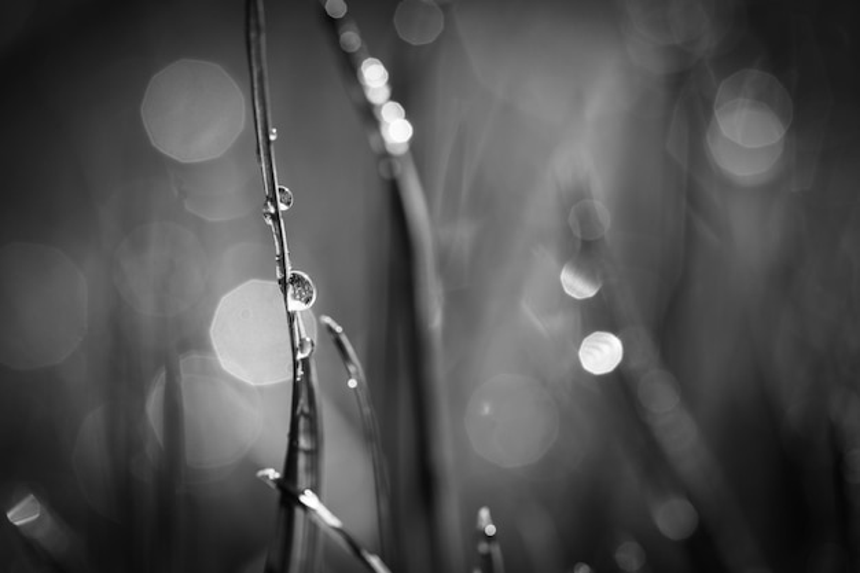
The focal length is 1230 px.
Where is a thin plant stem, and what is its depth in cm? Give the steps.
Position in the image: (367, 423)
Edges: (329, 316), (386, 555)
Size in pixels = √((386 - 329)² + (555 - 316)²) = 246 px
Physical size ≈ 1.8 cm
Distance from the camera = focal length · physical size / size in pixels = 1230 · 1.8 / 246 = 9.0 cm
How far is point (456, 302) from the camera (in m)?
0.129
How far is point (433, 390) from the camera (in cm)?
9.5
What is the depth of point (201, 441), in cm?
12.4
